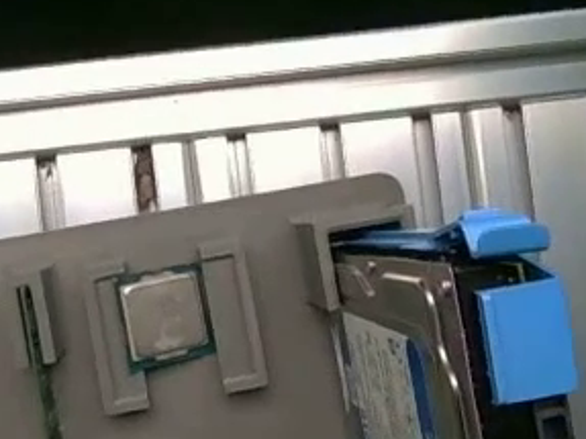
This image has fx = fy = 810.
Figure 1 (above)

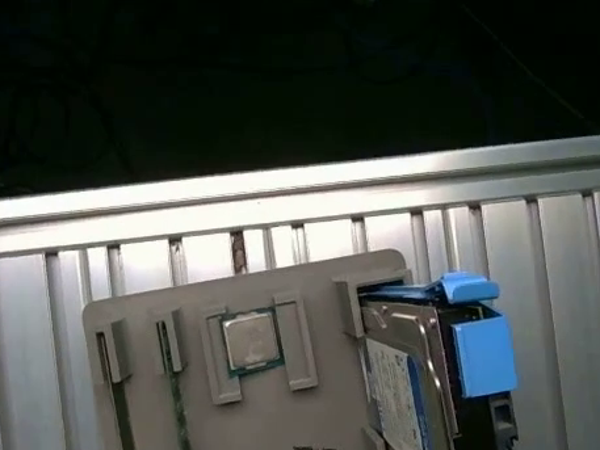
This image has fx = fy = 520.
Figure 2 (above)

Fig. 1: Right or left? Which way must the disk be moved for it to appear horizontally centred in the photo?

Left

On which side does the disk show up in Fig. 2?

Right

